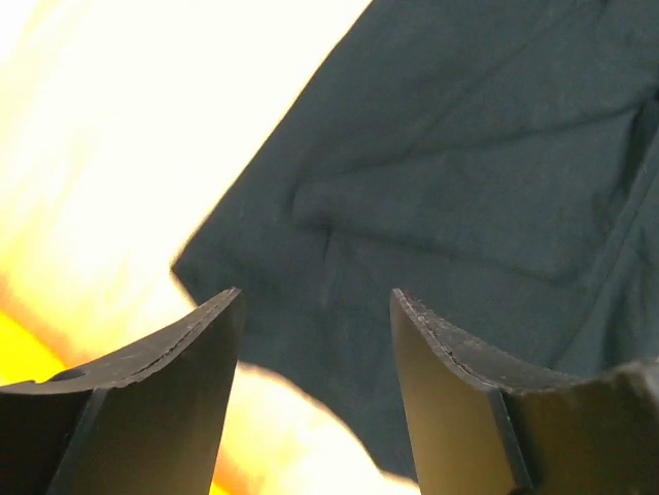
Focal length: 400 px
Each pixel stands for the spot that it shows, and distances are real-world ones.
Input: distance between the point at (597,261) and the point at (452,354)? Roughly is fine.
Output: 210 mm
Input: Where along the depth axis is the point at (184,171), counting from the camera? Roughly is fine.
Output: 255 mm
Input: The point at (559,327) closer than the point at (174,374)? Answer yes or no.
Output: No
Input: how far between the point at (322,431) and the point at (184,171)
Roughly is fine.
Output: 199 mm
Input: What's the distance from my viewpoint to the point at (455,380)? Roughly is fine.
Output: 73 mm
Input: How long would a straight line from the point at (174,374) to the point at (559,327) be? Roughly is fine.
Output: 247 mm
